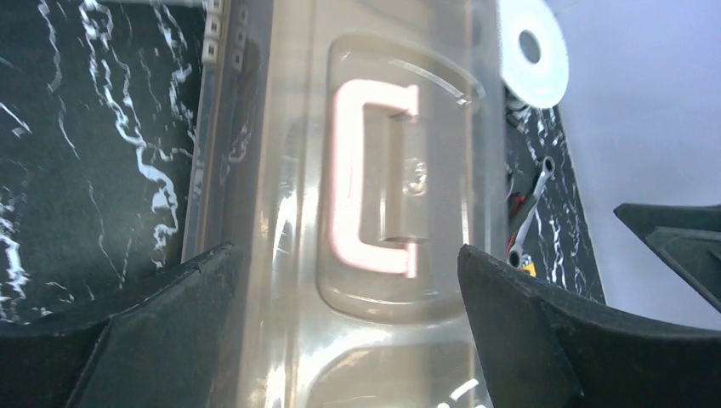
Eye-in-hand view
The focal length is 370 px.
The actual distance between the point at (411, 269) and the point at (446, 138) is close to 9.4 centimeters.
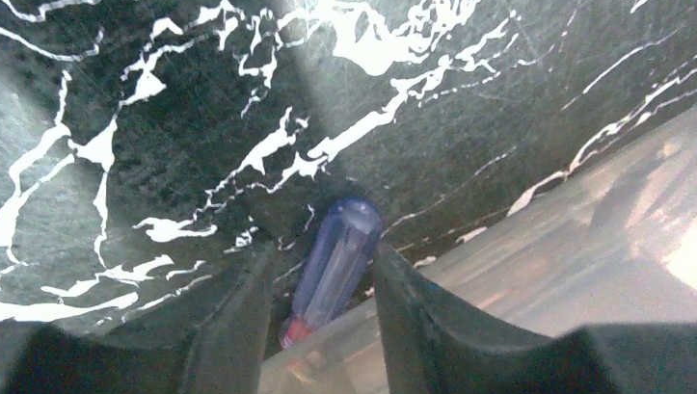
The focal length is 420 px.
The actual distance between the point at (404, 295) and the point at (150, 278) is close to 8.6 centimeters.
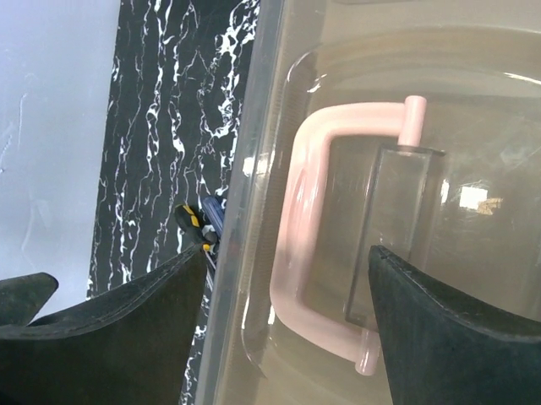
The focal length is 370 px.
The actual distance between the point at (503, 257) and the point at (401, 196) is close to 4.5 centimeters.
